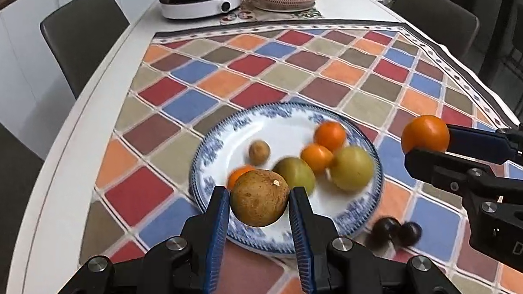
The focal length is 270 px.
Prompt: Can you estimate how wide the round brown fruit at (260, 193) actually is?
Response: 25 millimeters

Prompt: Tell me the distance from the camera to the blue-patterned white plate at (287, 126).
Response: 354 millimeters

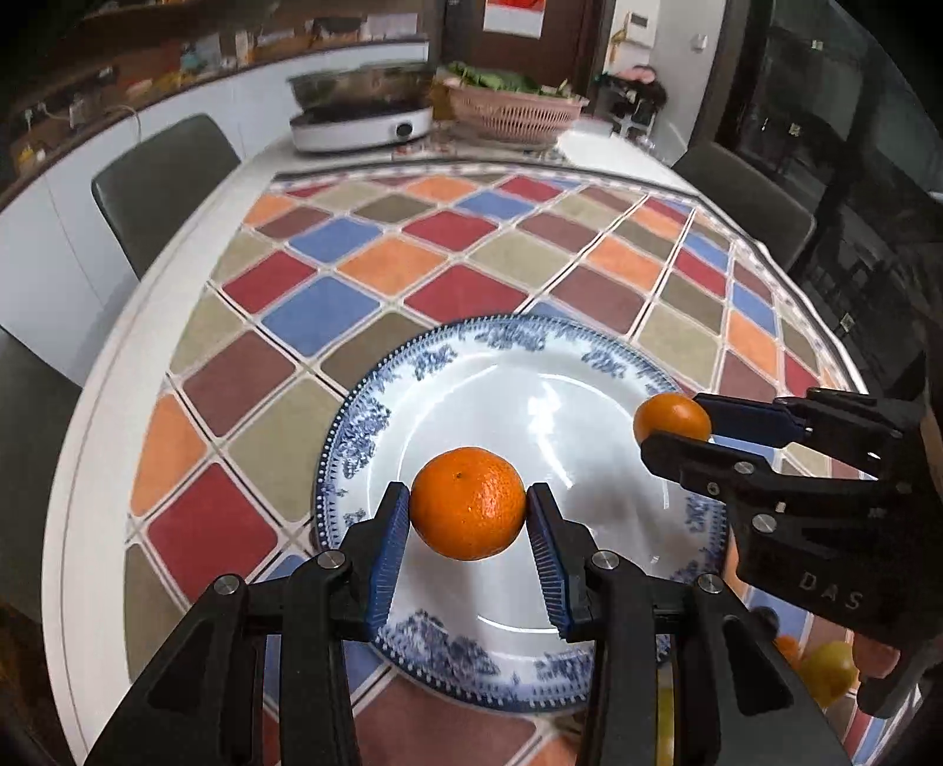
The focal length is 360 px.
Prompt: Can you estimate how wide the mandarin at (466, 498) actually is?
Response: 36 millimeters

Prompt: Tell me the distance from the camera to the smaller orange at (672, 413).
Response: 131 millimeters

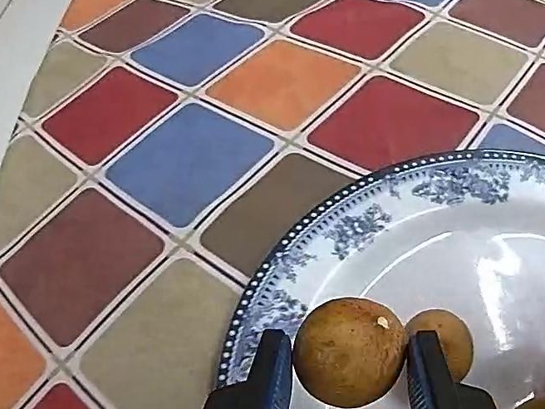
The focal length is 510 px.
Prompt: Tell me the distance from the camera to the blue-patterned white plate at (477, 234).
Response: 211 millimeters

